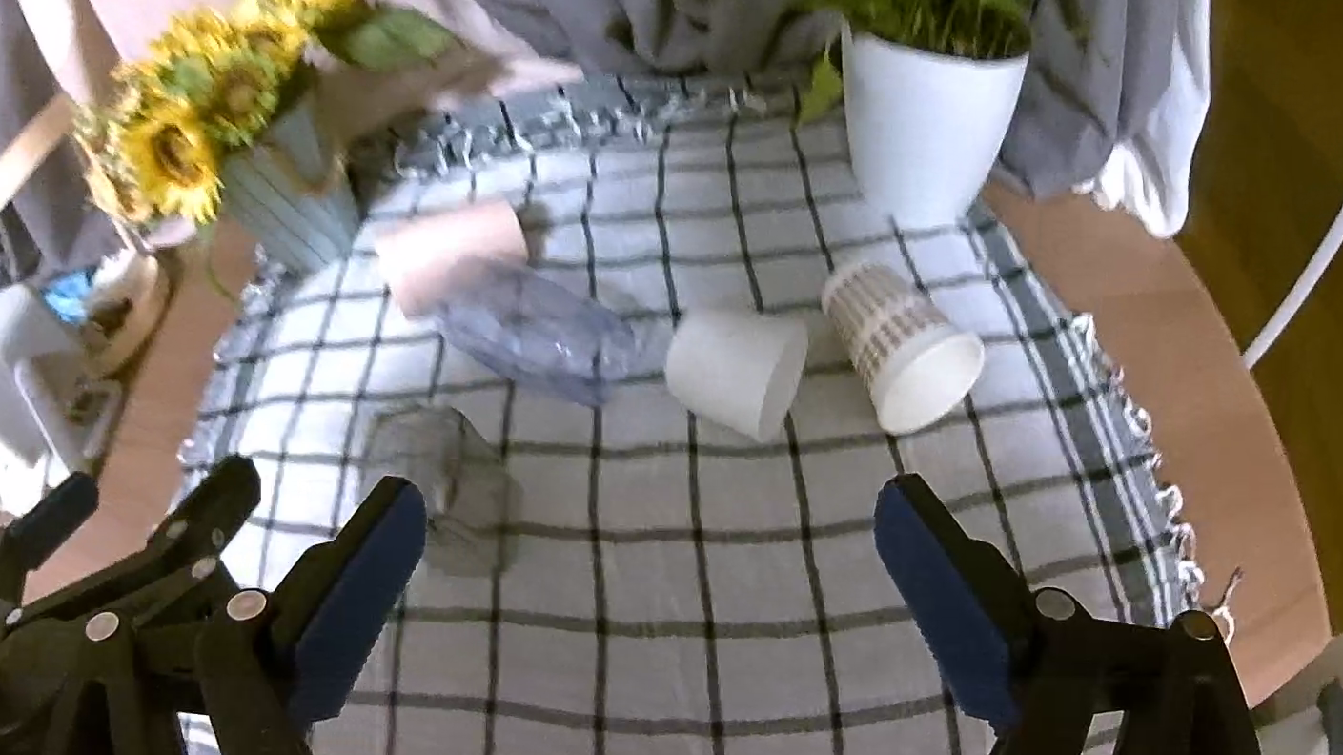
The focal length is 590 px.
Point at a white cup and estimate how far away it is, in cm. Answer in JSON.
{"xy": [737, 369], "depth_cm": 30.2}
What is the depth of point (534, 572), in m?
0.301
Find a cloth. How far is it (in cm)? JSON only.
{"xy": [689, 664], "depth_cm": 25.8}
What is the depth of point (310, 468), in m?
0.359
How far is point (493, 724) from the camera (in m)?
0.245
